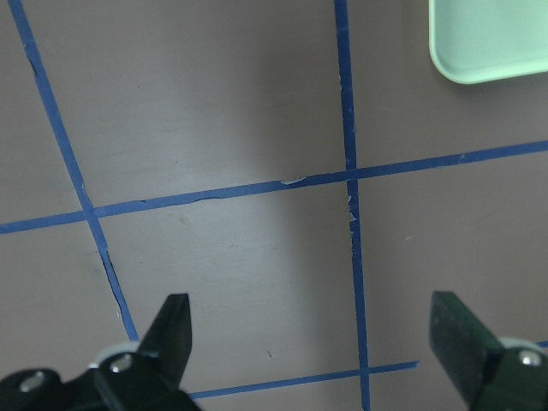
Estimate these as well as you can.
the light-green tray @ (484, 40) left/right of gripper:
right
the light-green tray approach depth from the fingertips (cm):
20
